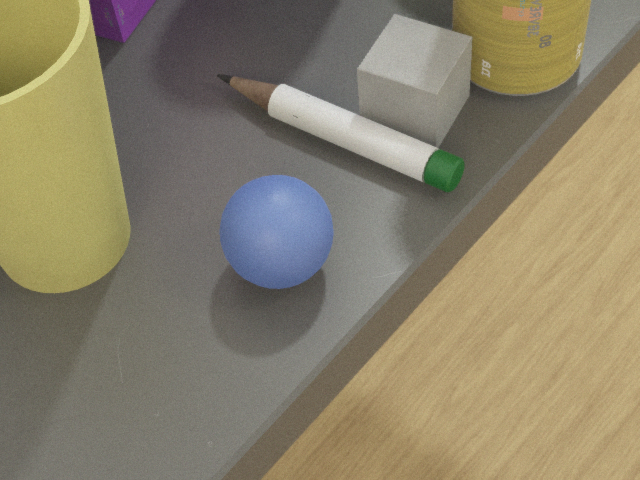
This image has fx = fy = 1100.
Operator: Camera-wise, pixel [15, 154] or pixel [463, 91], which is closer?
Robot: Pixel [15, 154]
Operator: In this photo, does the block located at [415, 79] lie less than 20 centimetres from the point the shot was taken from? Yes or no?
Robot: No
Operator: Quick one: depth of the ball located at [276, 231]? Measure in centimeters.
Robot: ~36.5 centimetres
Operator: Depth reading at the marker located at [354, 132]? Measure in centimeters.
Robot: ~41.9 centimetres
